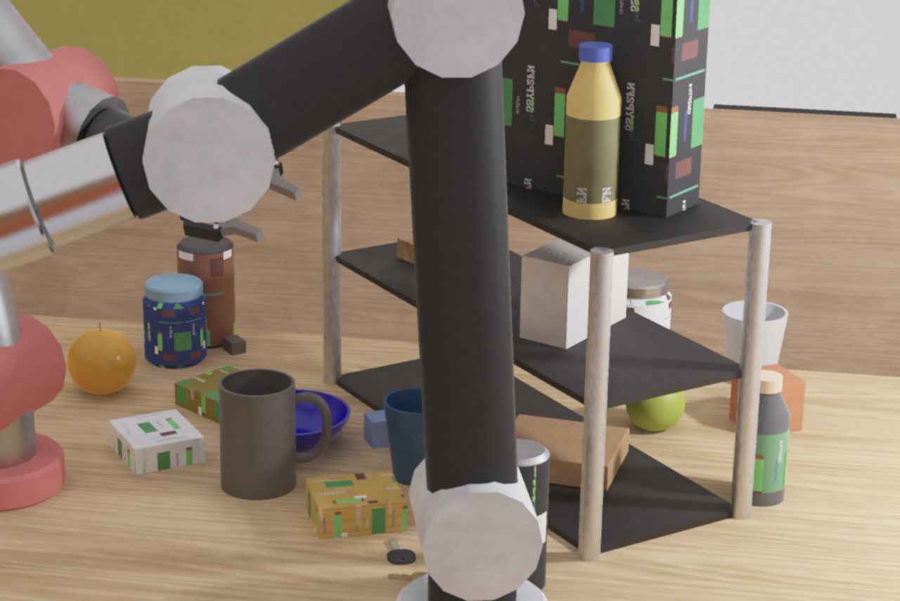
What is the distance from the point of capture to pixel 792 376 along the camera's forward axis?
84.42 inches

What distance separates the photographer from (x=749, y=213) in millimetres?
2551

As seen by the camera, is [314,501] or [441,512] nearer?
[441,512]

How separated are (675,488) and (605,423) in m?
0.21

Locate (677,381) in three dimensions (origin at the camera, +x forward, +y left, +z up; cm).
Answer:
(186.8, -21.1, -7.5)

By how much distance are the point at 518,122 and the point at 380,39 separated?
44.3 centimetres

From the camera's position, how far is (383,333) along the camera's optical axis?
2.69m

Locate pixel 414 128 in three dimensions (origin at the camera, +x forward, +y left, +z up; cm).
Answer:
(154.5, 2.7, 13.2)

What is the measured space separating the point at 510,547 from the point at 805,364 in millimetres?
1060

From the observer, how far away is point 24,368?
1.92 m

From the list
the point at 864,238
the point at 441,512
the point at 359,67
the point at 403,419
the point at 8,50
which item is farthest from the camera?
the point at 864,238

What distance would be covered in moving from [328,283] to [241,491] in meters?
0.33

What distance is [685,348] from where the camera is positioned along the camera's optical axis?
1.95 meters

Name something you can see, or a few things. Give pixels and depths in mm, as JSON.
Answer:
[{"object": "mug", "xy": [263, 433], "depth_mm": 1943}, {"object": "box", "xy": [356, 504], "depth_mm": 1884}]

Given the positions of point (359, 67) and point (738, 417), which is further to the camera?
point (738, 417)

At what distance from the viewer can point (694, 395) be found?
2.24 meters

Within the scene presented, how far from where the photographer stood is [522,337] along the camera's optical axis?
197.0 cm

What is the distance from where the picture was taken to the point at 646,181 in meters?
1.86
